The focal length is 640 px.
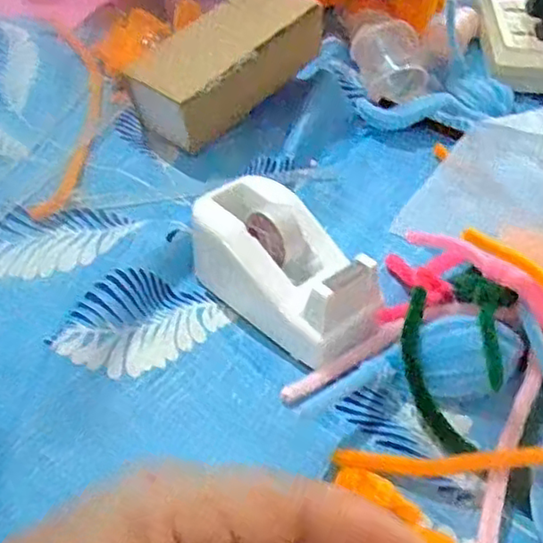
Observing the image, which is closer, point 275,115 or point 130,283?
point 130,283

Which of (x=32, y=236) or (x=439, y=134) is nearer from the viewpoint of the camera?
(x=32, y=236)

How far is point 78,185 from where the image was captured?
0.40m

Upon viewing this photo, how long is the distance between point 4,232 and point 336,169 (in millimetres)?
208

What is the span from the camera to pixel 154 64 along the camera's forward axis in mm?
443

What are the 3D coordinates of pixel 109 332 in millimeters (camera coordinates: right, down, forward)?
(-76, 29, 301)

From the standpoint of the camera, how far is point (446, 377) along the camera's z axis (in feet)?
0.92

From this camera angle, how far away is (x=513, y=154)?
1.343 ft

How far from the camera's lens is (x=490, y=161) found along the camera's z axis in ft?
1.34

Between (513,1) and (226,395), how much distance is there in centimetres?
44.6

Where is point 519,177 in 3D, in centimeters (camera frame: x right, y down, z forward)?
(15.2, -5.8, 39.1)

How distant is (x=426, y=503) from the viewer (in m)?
0.25

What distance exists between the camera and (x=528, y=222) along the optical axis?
0.36 m

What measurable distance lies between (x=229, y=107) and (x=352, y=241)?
0.436 feet

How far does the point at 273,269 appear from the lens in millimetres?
307

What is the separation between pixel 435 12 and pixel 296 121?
0.15m

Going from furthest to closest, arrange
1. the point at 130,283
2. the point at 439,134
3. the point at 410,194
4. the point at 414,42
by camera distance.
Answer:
the point at 414,42
the point at 439,134
the point at 410,194
the point at 130,283

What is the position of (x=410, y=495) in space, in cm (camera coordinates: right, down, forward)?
(5.5, 8.9, 25.4)

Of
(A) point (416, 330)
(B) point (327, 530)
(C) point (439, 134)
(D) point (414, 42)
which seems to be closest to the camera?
(B) point (327, 530)

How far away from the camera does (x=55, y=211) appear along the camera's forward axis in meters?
0.38

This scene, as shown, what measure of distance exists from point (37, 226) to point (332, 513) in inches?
10.65

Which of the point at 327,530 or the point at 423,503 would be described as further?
the point at 423,503

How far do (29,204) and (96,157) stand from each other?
0.195 feet
